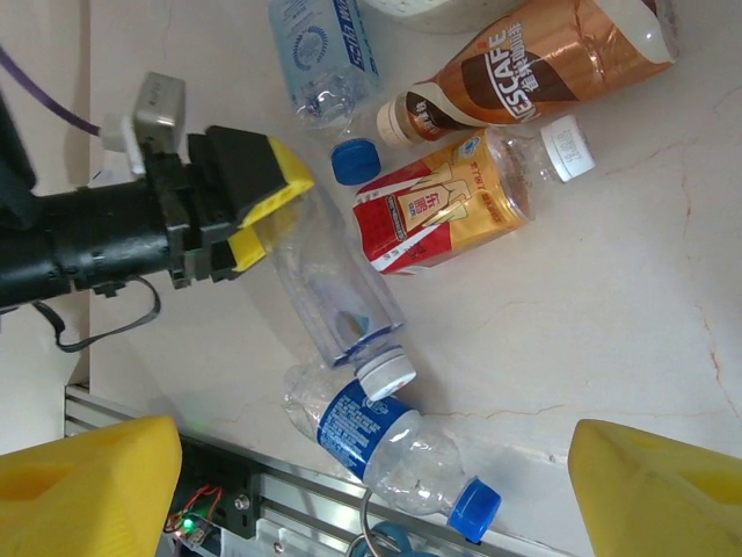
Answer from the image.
Suppose the image is rotated 180 degrees. Which of the red-labelled bottle seen at (446, 215) or the white cap seen at (386, 375) would end up nearer the bottom edge?
A) the white cap
B) the red-labelled bottle
Answer: B) the red-labelled bottle
If you stood in front of the camera, facing it, which way, right or left, would you turn your head to look straight at the brown coffee bottle seen at (533, 64)?
A) right
B) left
Answer: B) left
If this photo were printed on thin paper and viewed through the back against a light, would the white cap seen at (386, 375) appear to the left or right of the brown coffee bottle seen at (533, 64)?
A) left
B) right
Answer: B) right
If the gripper's shell got scuffed by the blue cap seen at (474, 511), which side, left or right in the camera's view, would the scuff most likely be on?
A) left
B) right
Answer: B) right
